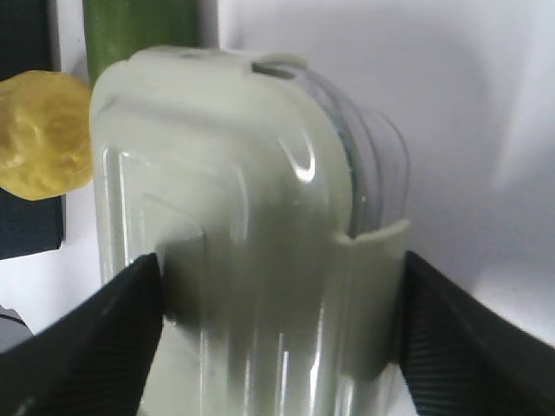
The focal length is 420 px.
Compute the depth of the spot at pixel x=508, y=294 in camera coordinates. 11 cm
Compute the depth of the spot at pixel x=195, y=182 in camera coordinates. 10 cm
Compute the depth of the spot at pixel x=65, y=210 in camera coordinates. 29 cm
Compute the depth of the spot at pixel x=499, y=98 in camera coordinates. 10 cm
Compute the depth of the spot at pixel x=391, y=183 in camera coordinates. 13 cm
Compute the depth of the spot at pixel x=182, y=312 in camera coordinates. 11 cm
